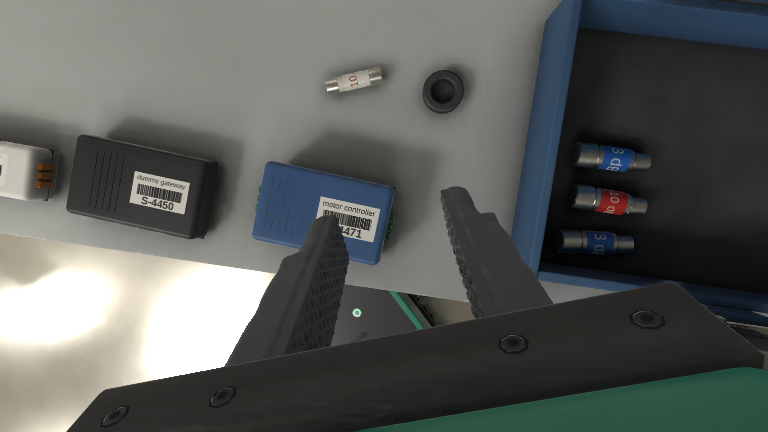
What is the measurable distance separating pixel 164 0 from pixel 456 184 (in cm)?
31.8

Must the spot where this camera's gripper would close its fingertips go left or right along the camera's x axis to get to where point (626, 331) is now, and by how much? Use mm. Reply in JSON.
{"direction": "right", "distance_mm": 33}

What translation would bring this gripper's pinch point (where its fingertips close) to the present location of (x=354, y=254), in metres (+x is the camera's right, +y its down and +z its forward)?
(-0.029, 0.027, 0.149)

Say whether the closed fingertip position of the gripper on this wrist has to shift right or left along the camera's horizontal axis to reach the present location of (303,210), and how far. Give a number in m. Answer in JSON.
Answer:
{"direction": "left", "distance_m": 0.070}

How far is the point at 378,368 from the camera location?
0.068 metres

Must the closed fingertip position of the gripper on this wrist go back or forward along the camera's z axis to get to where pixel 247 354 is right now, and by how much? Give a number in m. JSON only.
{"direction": "back", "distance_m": 0.087}

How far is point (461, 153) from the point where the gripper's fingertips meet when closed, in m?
0.205

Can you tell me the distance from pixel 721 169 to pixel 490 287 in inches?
14.42

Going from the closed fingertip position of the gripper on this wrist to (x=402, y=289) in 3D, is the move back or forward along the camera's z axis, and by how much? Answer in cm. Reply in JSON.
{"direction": "forward", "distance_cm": 19.5}

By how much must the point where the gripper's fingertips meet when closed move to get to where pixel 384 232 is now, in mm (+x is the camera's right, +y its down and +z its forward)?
(-4, 9, 150)

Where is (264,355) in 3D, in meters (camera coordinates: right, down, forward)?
(-0.028, 0.033, 0.096)

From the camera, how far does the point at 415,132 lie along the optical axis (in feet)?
1.217

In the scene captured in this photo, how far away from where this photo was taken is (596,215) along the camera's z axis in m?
0.356

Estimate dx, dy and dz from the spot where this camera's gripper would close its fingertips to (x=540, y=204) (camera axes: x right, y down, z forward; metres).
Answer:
(0.114, -0.013, 0.120)

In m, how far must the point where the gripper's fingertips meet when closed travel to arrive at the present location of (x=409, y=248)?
0.195

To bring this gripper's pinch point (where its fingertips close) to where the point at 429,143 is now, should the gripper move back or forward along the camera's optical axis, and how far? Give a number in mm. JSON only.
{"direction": "forward", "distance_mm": 185}

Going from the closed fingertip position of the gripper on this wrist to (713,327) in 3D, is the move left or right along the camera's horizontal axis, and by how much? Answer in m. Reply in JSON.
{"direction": "right", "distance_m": 0.043}

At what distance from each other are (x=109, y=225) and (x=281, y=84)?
0.703ft

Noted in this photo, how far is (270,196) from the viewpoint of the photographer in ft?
1.100

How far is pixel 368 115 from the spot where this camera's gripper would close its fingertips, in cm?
21.1
